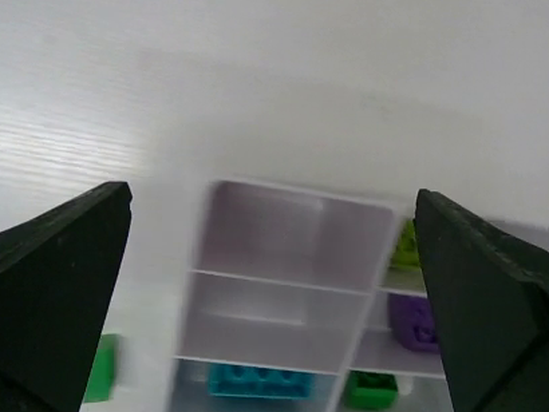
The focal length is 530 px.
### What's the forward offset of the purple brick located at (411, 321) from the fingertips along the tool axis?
4.8 centimetres.

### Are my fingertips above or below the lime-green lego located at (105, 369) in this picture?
Above.

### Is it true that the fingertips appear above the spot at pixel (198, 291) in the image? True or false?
True.

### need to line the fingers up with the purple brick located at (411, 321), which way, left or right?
Right.

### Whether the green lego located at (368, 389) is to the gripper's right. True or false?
True.

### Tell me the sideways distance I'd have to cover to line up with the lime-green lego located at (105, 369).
Left by 10.8 centimetres.

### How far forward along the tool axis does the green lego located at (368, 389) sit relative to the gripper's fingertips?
1.0 centimetres.

